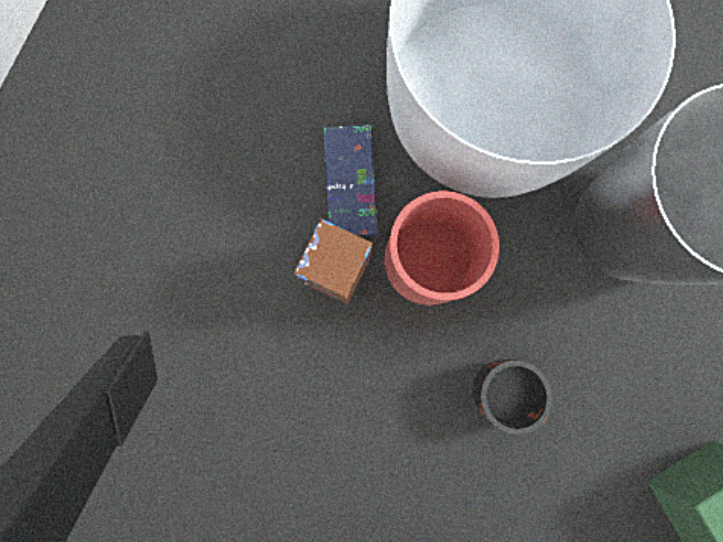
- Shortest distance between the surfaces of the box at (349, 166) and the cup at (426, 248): 0.3 inches
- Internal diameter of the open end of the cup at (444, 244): 2.0 inches
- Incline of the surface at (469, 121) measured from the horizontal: 0 degrees
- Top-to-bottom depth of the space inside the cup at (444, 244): 2.7 inches
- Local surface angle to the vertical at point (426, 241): 90 degrees
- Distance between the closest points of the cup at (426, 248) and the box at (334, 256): 0.4 inches
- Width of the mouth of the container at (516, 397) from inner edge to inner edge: 1.4 inches
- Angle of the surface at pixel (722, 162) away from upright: 5 degrees
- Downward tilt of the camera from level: 85 degrees
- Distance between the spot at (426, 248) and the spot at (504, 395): 4.0 inches
